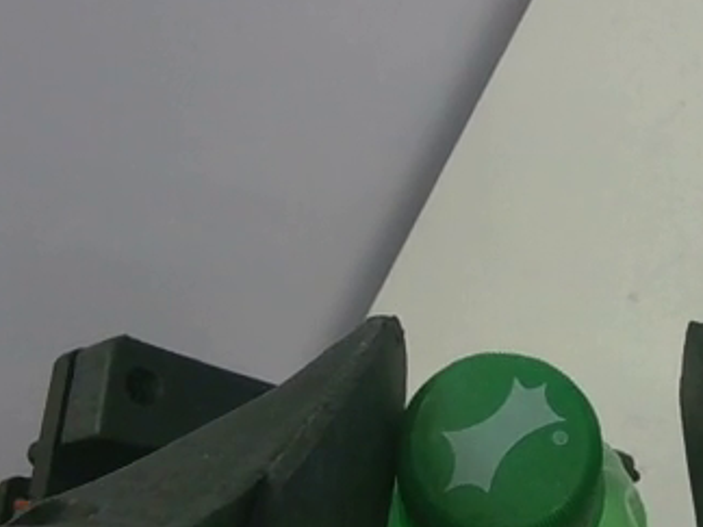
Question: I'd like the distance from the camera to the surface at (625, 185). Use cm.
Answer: 66.8

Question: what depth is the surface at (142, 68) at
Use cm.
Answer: 63.5

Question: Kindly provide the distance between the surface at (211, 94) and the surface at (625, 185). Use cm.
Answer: 29.7

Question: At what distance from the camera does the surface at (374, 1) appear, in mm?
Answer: 728

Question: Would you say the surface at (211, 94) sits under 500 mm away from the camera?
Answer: nope

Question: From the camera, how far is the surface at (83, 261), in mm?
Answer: 651

